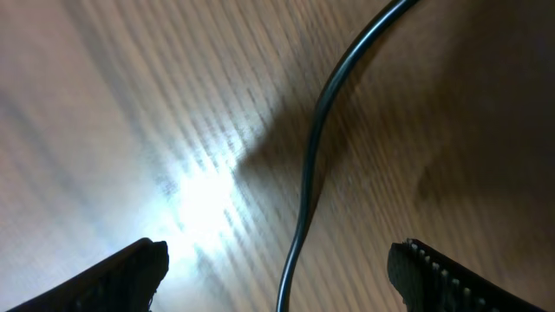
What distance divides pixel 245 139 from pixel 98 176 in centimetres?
8.3

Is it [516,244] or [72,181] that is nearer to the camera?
[516,244]

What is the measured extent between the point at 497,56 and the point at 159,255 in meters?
0.144

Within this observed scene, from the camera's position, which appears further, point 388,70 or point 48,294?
point 388,70

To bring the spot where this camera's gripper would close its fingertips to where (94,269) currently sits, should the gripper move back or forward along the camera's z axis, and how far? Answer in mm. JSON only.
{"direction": "back", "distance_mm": 25}

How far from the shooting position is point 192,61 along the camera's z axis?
12.3 centimetres

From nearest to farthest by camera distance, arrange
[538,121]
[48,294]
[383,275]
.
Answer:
[48,294]
[538,121]
[383,275]

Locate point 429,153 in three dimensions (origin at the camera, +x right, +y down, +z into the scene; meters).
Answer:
(0.062, -0.001, 0.115)

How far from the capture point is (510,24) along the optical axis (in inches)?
3.95

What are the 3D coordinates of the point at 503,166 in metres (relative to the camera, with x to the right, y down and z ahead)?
(0.090, 0.004, 0.112)

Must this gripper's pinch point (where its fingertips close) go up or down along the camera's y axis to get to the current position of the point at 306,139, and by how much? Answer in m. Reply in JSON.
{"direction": "up", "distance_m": 0.041}

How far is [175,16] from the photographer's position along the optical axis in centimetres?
12.0

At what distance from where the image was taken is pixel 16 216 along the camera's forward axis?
16.2 cm

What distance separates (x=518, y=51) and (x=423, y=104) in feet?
0.118

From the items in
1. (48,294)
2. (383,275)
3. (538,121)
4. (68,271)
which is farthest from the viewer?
(68,271)

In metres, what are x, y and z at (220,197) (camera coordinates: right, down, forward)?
(-0.028, 0.020, 0.136)

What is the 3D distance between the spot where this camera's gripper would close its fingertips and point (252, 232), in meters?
0.044

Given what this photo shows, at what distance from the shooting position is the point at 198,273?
0.149 meters

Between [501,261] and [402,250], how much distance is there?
0.060 metres

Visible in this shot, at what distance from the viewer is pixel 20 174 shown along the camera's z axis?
0.154m

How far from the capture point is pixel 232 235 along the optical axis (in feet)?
0.459

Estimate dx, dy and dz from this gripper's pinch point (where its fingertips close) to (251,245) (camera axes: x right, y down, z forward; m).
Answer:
(-0.013, 0.011, 0.044)

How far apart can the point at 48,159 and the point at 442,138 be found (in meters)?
0.192

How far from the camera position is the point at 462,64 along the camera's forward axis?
0.346 ft

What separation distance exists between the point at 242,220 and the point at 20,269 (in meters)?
0.150

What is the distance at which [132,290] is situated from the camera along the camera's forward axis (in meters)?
0.081

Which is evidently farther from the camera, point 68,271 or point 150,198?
point 68,271
